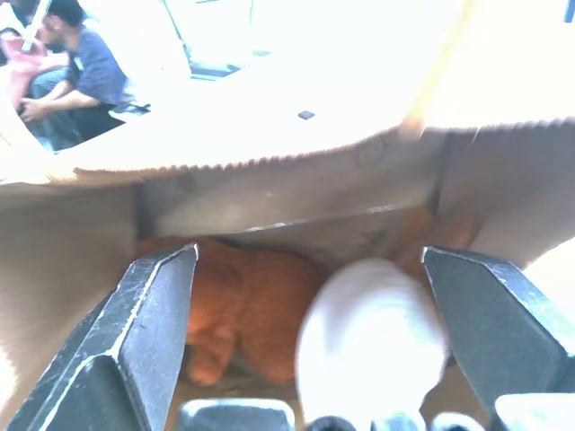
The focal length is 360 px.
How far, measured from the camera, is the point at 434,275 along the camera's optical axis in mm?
103

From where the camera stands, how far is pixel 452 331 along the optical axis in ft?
0.304

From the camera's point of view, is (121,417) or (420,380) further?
(420,380)

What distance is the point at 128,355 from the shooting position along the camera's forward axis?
6.0 cm

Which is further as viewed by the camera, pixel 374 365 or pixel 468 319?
pixel 374 365

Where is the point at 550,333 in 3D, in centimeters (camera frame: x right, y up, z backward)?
(4.6, -2.1, -6.1)

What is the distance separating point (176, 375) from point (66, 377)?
31 millimetres

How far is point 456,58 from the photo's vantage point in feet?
0.299

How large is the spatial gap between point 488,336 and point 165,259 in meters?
0.075

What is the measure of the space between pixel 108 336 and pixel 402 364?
0.094 m

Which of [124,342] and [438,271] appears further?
[438,271]

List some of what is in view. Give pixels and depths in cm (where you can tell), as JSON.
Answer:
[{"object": "reddish-brown plush toy", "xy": [240, 315]}, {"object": "white plush toy", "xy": [373, 346], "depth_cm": 12.3}]

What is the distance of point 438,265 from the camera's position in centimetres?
10.1

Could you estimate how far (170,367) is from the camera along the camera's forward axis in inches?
3.05

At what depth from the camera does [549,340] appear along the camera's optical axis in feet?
0.200

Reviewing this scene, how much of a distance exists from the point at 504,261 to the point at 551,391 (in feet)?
0.093

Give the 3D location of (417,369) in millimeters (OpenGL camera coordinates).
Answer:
(43, -51, -116)

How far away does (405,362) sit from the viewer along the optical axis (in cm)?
11.8
